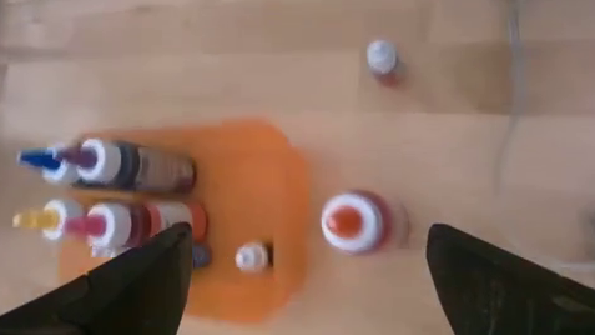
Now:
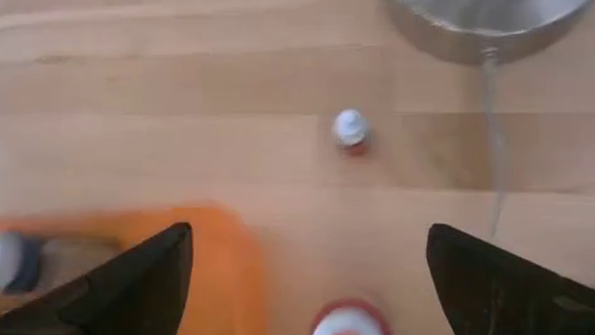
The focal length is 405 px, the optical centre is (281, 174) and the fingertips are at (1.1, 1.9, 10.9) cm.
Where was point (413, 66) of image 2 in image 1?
[450, 0]
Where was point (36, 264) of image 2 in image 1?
[134, 162]
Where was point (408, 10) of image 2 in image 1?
out of view
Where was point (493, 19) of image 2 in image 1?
out of view
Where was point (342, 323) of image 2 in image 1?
[347, 200]
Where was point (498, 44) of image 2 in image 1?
out of view
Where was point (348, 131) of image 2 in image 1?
[376, 60]
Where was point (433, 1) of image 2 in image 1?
out of view
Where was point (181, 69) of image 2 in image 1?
[244, 13]
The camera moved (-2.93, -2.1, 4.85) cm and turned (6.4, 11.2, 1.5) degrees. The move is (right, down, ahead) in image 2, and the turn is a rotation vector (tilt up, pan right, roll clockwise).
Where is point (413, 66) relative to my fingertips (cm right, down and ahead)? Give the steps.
In image 1: (450, 0)
Lens distortion: small
With the camera's turn undone = (450, 0) rotated by (-6.4, -11.2, -1.5) degrees = (355, 57)
Parallax in x = 355 - 413 = -58 px
Pixels from centre = 355 - 281 = 74 px
Depth = (focal length · move right - pixels from centre · move ahead) / parallax = (405 · (-2.93) - 74 · 4.85) / (-58) = (-1186.65 - 358.9) / (-58) = -1545.55 / (-58) = 26.6 cm
Right of the camera = (x - centre x) · depth / focal length = (413 - 281) · 26.6 / 405 = 8.7 cm
Down from the camera = (y - centre y) · depth / focal length = (66 - 174) · 26.6 / 405 = -7.1 cm
From the fingertips = (right, down, depth) - fingertips = (8.7, -7.1, 26.6) - (1.1, 1.9, 10.9) = (7.6, -9.0, 15.7) cm
Between the fingers? no
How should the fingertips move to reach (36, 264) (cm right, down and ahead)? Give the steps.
In image 1: (134, 162)
Lens distortion: small
With the camera's turn undone = (134, 162) rotated by (-6.4, -11.2, -1.5) degrees = (36, 214)
Parallax in y = 214 - 264 = -50 px
Pixels from centre = 214 - 174 = 40 px
Depth = (focal length · move down - pixels from centre · move ahead) / parallax = (405 · (-2.1) - 40 · 4.85) / (-50) = (-850.5 - 194) / (-50) = -1044.5 / (-50) = 20.9 cm
Right of the camera = (x - centre x) · depth / focal length = (36 - 281) · 20.9 / 405 = -12.6 cm
Down from the camera = (y - centre y) · depth / focal length = (264 - 174) · 20.9 / 405 = 4.6 cm
From the fingertips = (right, down, depth) - fingertips = (-12.6, 4.6, 20.9) - (1.1, 1.9, 10.9) = (-13.7, 2.7, 10.0) cm
Between the fingers? no
